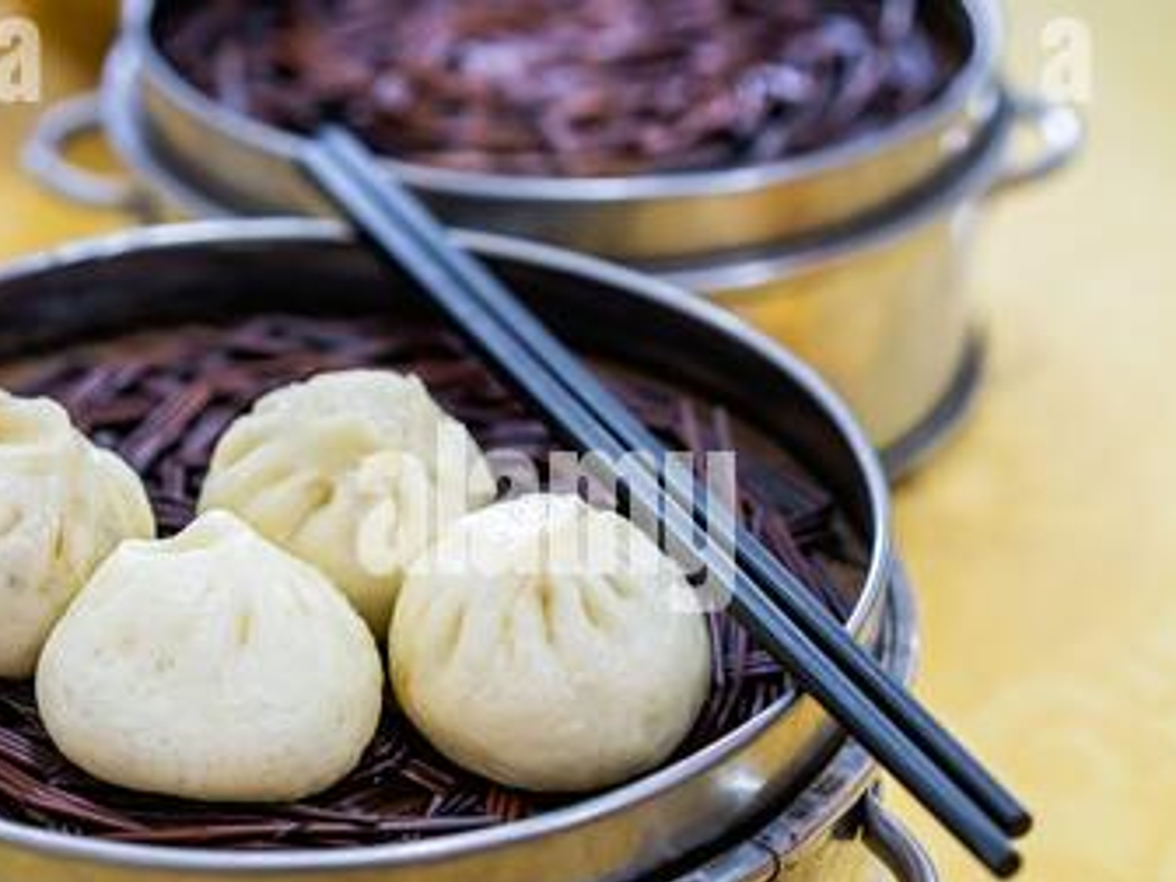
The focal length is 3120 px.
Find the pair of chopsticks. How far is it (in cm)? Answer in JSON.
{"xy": [673, 505], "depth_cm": 52.7}
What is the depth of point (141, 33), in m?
0.75
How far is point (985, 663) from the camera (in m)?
0.67
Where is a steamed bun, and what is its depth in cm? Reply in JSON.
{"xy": [211, 670], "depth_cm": 48.3}
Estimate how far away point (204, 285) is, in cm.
62.5
